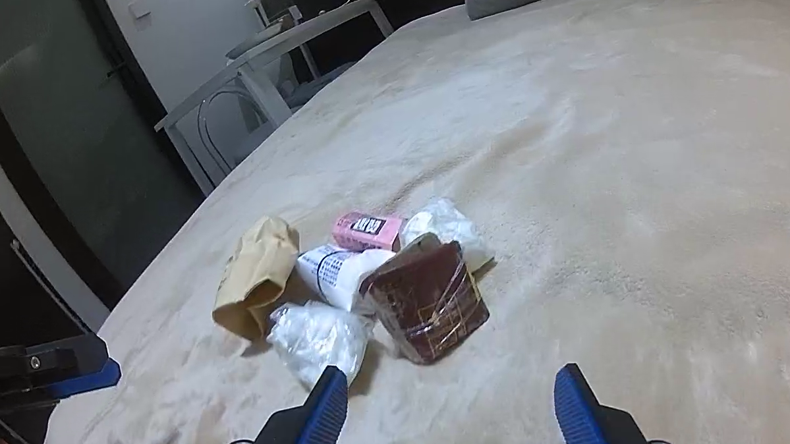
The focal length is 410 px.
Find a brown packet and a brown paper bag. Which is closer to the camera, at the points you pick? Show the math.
Brown packet: at (425, 296), depth ≈ 20.7 cm
Brown paper bag: at (260, 266), depth ≈ 26.5 cm
Compare the depths: 20.7 < 26.5
Answer: brown packet
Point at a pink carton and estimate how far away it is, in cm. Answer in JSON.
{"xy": [359, 230], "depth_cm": 28.5}
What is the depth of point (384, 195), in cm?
34.6
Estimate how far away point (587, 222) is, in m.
0.23
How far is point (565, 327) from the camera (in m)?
0.19
